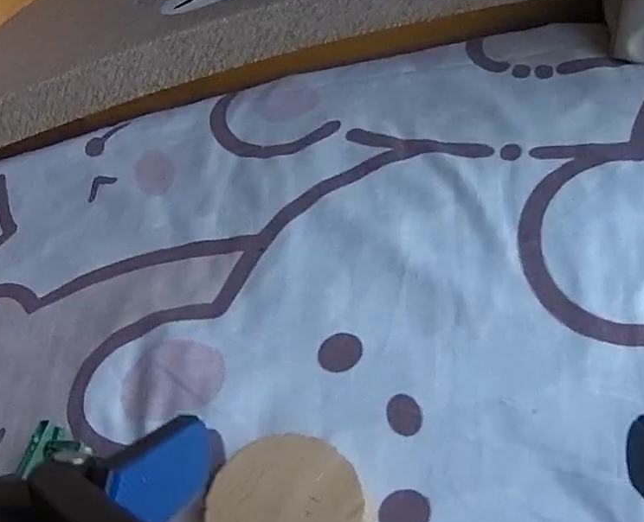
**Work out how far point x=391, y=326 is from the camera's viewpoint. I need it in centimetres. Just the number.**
29.1

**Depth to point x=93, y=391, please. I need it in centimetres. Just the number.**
31.4

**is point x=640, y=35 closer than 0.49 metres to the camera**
yes

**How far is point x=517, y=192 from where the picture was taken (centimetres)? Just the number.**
32.0

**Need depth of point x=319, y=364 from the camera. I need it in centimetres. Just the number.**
28.9

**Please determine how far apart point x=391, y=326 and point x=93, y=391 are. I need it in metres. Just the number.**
0.157

